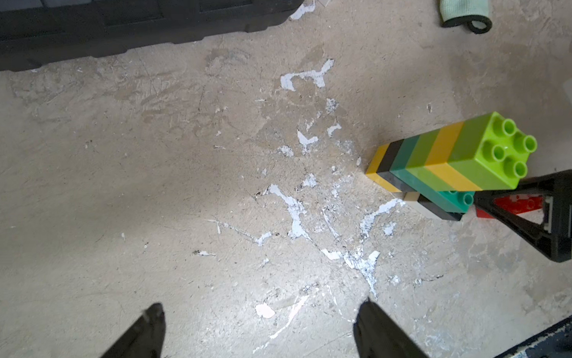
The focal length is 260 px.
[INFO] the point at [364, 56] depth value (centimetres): 27.3
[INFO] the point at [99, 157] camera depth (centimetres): 20.7
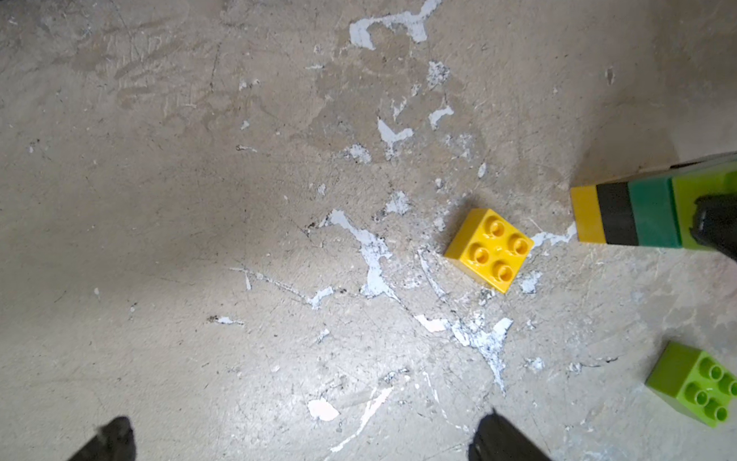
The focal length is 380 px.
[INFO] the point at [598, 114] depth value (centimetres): 25.7
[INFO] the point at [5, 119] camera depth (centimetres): 16.9
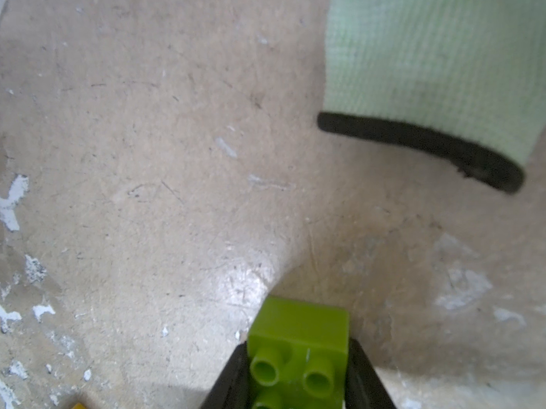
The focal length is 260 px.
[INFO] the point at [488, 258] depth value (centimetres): 7.4
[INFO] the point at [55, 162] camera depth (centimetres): 11.7
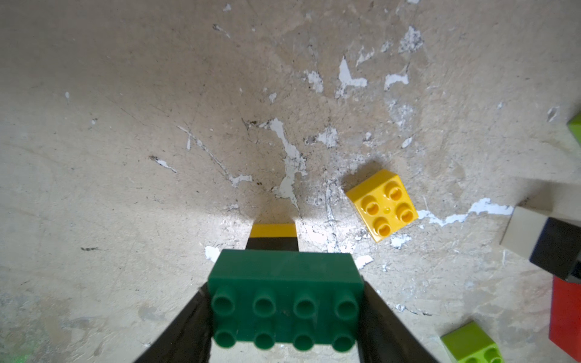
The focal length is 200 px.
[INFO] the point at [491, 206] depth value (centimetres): 15.2
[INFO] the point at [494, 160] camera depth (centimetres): 14.5
